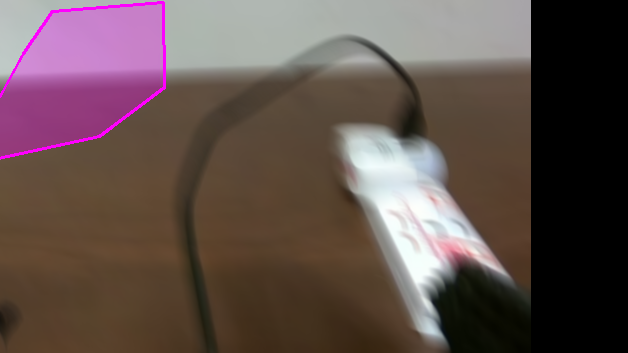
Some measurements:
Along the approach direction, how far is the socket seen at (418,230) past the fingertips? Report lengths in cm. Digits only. 17.9
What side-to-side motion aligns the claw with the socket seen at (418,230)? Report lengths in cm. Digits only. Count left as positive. -14.2
